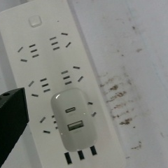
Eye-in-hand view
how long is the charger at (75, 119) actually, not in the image 6.6 cm
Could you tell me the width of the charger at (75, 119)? 3.8 cm
